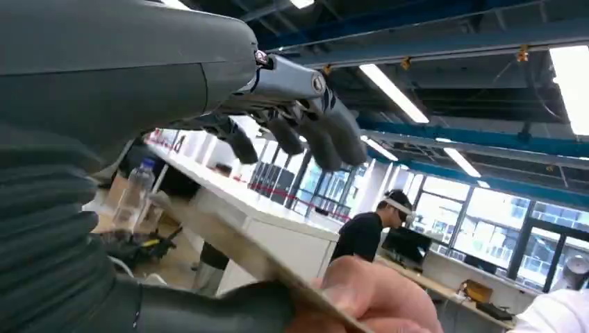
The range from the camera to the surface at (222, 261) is 57.5 cm.
